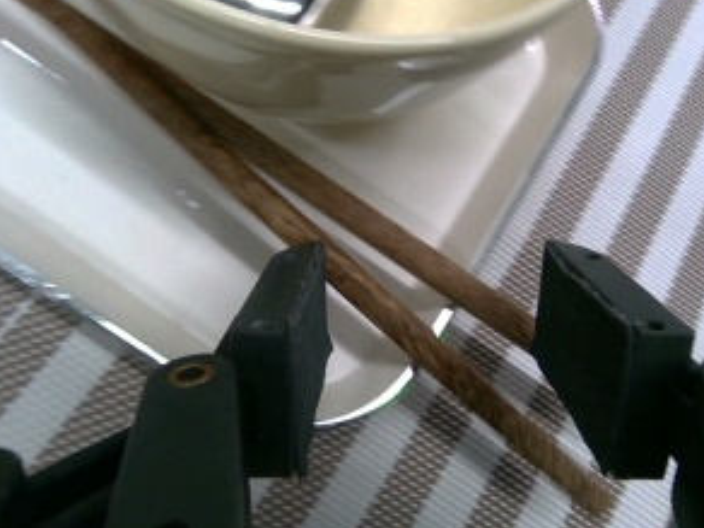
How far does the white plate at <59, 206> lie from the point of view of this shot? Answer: 12.7 cm or so.
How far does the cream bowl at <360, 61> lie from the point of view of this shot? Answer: 7.7 cm or so.
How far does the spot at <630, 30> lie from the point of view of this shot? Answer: 16.7 cm or so.
